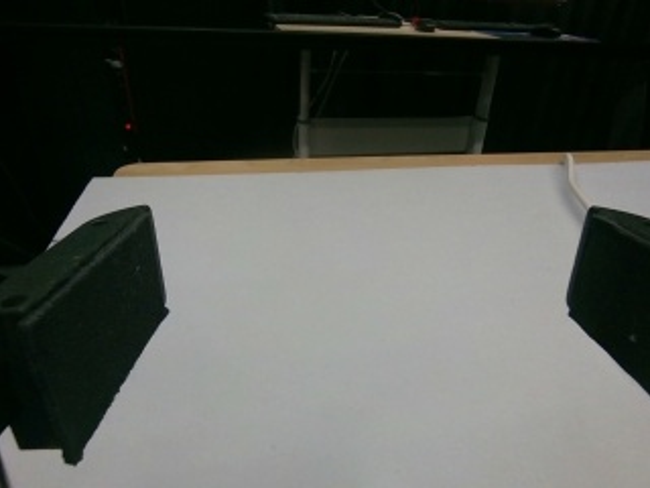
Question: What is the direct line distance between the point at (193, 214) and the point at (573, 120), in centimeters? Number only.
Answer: 185.1

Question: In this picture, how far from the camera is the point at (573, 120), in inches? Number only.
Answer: 69.8

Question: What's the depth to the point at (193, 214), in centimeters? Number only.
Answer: 38.5

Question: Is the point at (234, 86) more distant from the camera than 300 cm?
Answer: No

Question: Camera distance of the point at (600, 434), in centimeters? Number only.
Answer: 19.6

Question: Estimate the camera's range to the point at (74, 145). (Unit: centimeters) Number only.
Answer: 134.4

